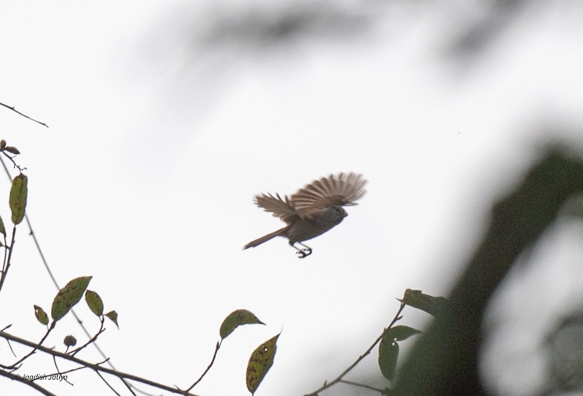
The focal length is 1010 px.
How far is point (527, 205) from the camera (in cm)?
36.0
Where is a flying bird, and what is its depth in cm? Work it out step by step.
Pixel: (311, 209)
Endpoints: (243, 248), (365, 180)
Span in the image = √((365 − 243)² + (248 − 180)²) = 140 px
Physical span ≈ 11.5 cm
Depth = focal length × physical span / span in the image = 1010 × 11.5 / 140 = 83.0 cm
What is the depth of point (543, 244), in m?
0.357
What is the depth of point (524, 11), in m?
0.424
